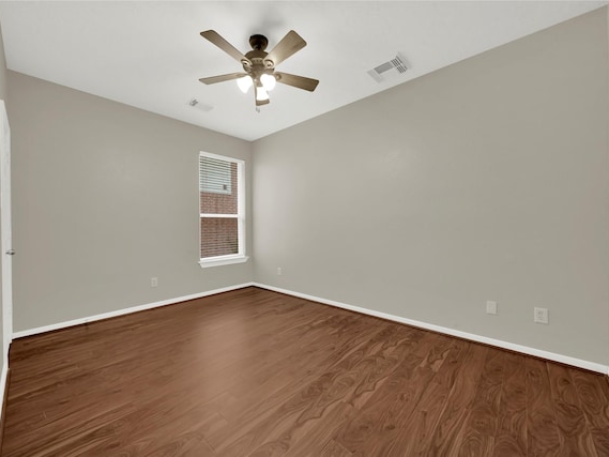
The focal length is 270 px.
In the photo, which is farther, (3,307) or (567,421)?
(3,307)

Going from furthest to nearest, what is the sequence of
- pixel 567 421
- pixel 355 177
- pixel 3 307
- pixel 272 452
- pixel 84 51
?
pixel 355 177 > pixel 84 51 > pixel 3 307 > pixel 567 421 > pixel 272 452

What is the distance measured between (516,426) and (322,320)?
1908mm

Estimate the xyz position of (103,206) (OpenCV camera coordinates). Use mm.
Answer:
(-2456, -273, 3131)

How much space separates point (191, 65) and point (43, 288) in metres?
2.79

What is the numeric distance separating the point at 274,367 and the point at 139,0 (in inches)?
114

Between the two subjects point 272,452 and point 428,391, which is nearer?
point 272,452

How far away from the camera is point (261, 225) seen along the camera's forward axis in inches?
187

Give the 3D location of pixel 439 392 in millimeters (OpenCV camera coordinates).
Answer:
(911, 1115, 1847)

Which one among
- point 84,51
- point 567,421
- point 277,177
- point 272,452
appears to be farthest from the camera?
point 277,177

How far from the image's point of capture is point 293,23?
2.09m

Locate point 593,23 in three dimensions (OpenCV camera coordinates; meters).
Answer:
(2.18, -1.56, 2.11)

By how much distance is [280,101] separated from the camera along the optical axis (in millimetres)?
3361

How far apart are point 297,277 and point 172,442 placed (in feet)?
9.51

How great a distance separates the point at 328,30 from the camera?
2186 mm

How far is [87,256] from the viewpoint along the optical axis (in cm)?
301

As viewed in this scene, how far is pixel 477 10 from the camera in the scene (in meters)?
2.05

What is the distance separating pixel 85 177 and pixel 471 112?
4214 millimetres

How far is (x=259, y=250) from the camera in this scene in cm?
479

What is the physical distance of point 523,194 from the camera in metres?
2.37

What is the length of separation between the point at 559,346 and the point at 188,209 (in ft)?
14.4

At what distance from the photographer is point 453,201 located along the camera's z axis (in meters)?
2.74

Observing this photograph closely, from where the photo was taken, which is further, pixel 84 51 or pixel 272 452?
pixel 84 51
